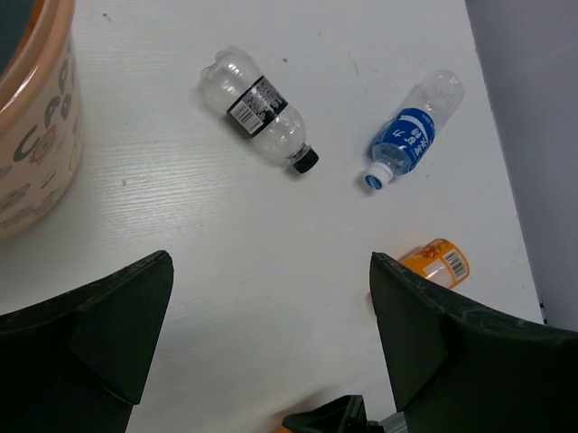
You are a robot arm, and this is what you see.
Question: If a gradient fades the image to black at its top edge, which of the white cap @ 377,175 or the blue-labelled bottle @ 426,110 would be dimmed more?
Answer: the blue-labelled bottle

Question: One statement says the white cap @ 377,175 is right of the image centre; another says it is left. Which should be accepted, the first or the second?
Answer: the first

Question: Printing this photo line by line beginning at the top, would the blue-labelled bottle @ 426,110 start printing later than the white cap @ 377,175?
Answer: no

